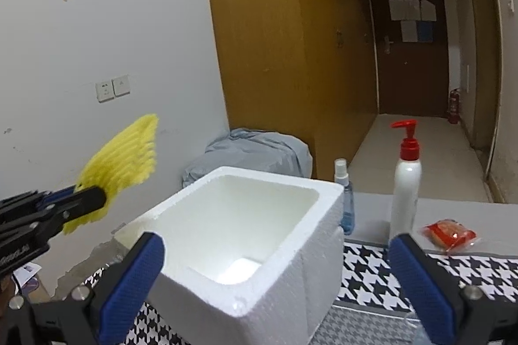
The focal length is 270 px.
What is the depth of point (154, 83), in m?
1.222
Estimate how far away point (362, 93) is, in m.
2.713
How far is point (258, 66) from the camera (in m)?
1.514
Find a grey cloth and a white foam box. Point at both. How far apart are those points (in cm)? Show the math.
Grey cloth: at (274, 152), depth ≈ 142.6 cm
White foam box: at (249, 281), depth ≈ 16.8 cm
Offset in the image plane ≈ 10.7 cm
Depth offset = 142.6 - 16.8 = 125.8 cm
Distance = √(offset in the image plane² + depth offset²) = √(10.7² + 125.8²) = 126.3 cm
